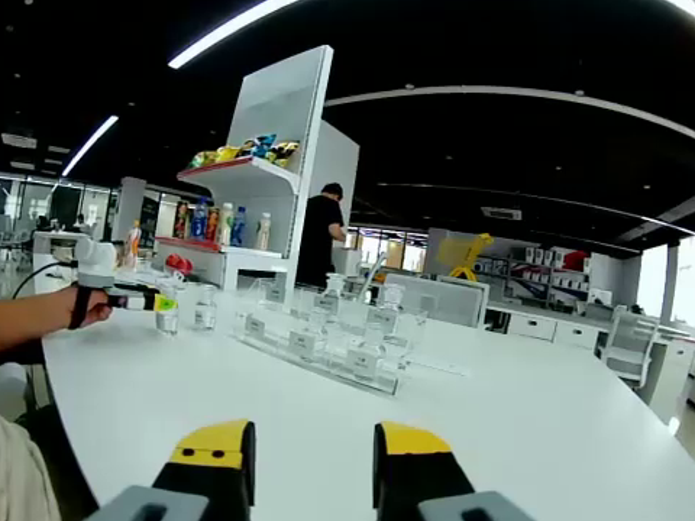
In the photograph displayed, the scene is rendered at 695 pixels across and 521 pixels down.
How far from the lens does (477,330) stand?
3.467ft

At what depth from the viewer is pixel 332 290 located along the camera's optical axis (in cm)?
54.9

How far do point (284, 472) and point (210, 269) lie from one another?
3.425ft

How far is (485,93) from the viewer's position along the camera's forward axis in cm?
254.3

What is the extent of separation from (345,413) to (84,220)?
286.05 inches

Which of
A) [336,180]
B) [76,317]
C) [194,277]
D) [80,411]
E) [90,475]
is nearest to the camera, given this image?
[90,475]

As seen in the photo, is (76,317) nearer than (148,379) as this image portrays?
No

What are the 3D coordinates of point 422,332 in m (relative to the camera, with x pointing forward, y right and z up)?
(0.469, 0.120, -0.113)

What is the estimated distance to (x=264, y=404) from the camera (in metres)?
0.33

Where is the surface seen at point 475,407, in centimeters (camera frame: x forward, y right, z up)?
(39.9, 20.2, -22.0)

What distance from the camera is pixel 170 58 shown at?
2029 millimetres

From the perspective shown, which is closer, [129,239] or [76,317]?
[76,317]

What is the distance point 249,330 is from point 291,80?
148.1 centimetres

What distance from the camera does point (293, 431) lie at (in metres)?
0.28

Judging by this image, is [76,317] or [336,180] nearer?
[76,317]

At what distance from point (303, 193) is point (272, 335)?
982 millimetres

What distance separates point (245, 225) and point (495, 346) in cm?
125.5

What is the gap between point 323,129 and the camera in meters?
3.46

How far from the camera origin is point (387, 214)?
553.0 centimetres

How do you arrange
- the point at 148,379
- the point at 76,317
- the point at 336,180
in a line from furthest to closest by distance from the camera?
the point at 336,180 > the point at 76,317 > the point at 148,379

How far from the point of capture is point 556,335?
1910mm

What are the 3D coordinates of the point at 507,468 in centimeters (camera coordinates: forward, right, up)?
(23.9, 18.1, -21.8)

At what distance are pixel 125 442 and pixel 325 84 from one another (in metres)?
1.65
